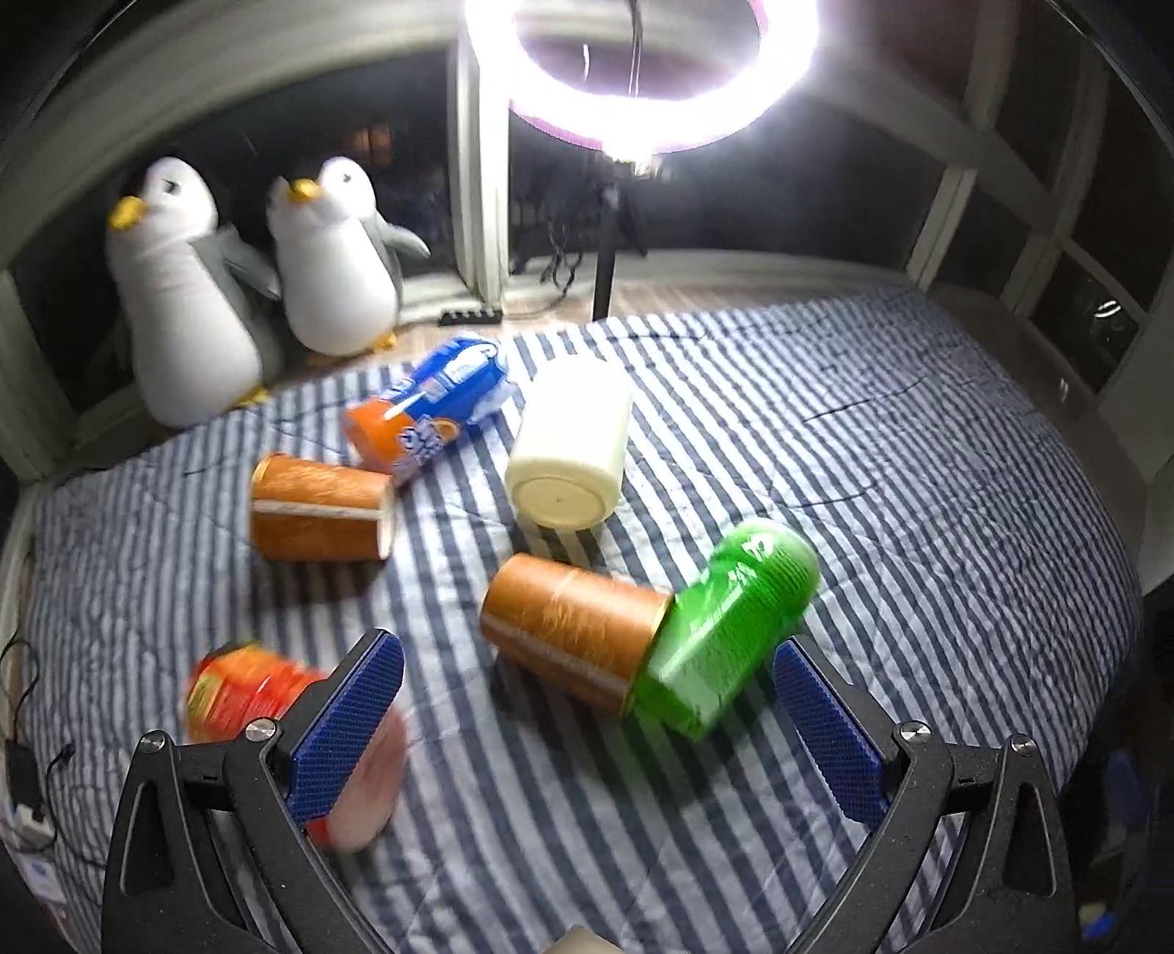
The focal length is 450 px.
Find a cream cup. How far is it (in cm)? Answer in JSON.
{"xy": [569, 456], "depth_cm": 25.9}
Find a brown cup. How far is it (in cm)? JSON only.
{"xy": [575, 631], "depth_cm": 20.4}
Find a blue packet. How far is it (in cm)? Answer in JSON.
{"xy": [458, 374], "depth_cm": 30.8}
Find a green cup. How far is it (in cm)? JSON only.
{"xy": [723, 631], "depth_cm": 21.0}
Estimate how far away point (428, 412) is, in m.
0.294
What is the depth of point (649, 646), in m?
0.193
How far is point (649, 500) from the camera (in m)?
0.328
